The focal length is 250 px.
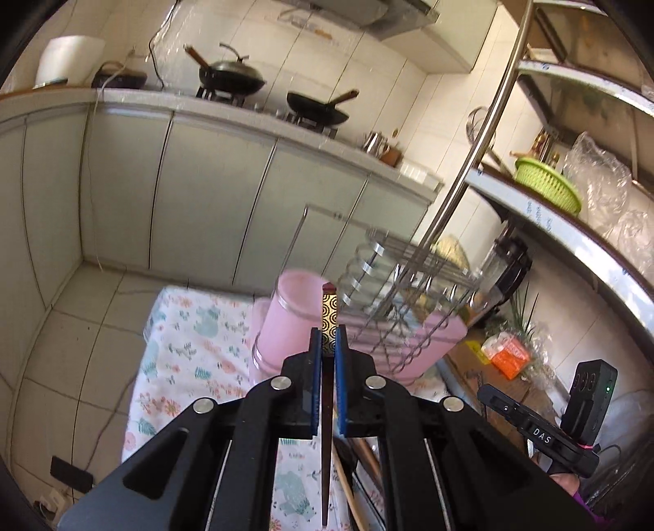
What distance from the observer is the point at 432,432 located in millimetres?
64

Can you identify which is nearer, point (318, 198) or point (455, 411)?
point (455, 411)

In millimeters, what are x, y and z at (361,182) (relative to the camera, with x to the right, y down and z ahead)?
(142, -351, 969)

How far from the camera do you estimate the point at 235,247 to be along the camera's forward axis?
974 millimetres

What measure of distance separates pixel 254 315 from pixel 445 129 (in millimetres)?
1303

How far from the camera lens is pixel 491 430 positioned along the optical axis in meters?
0.05

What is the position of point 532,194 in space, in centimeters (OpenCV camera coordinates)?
(41.8, -15.2, 36.7)

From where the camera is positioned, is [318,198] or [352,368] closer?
[352,368]

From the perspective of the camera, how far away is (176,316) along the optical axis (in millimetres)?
319

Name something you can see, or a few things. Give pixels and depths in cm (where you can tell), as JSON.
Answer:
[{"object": "floral cloth", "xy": [195, 340], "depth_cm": 30.6}, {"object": "pink cup", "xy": [291, 319], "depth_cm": 23.2}, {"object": "wire dish rack", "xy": [391, 286]}, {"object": "green basket", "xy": [548, 183]}]

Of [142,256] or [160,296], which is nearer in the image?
[160,296]

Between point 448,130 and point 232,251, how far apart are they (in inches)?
47.59

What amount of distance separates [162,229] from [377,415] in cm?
101.7

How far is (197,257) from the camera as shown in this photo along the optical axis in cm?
94.3

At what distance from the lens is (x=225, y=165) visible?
0.78 meters

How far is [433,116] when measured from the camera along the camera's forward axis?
1.15m

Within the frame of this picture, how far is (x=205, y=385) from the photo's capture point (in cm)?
26.3

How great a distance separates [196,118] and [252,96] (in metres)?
0.61
